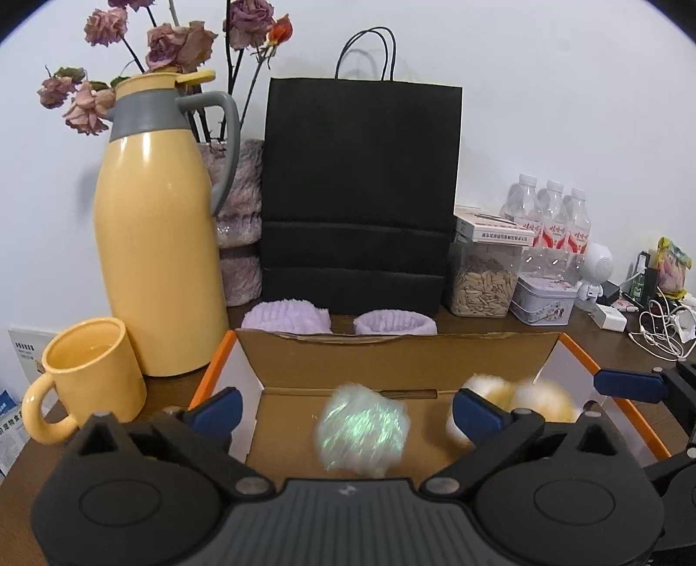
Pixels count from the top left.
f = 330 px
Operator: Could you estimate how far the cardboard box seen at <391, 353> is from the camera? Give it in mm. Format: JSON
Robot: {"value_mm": 284}
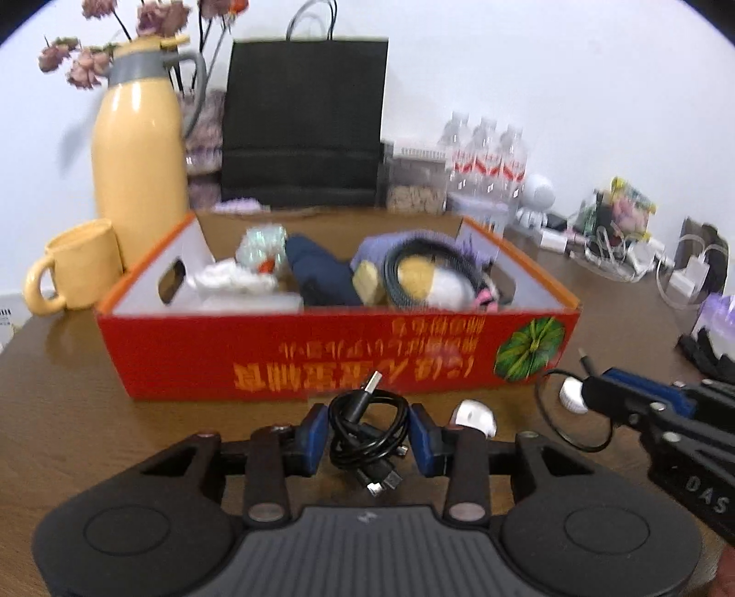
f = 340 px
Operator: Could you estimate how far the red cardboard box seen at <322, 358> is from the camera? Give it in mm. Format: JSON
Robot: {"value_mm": 197}
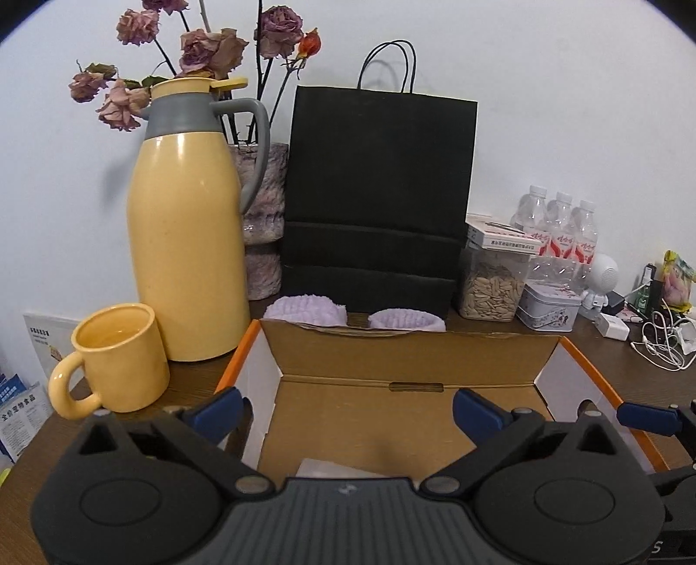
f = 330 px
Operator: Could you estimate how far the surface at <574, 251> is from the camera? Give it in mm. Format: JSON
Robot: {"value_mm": 494}
